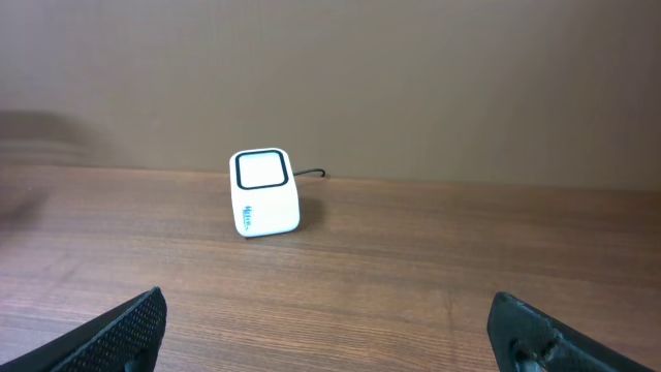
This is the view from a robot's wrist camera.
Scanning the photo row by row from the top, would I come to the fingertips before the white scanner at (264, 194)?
no
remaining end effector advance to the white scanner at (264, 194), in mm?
343mm
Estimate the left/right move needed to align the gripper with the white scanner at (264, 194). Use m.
left by 0.088m
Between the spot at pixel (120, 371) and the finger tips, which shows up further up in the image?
the finger tips
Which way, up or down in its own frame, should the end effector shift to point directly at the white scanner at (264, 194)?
down
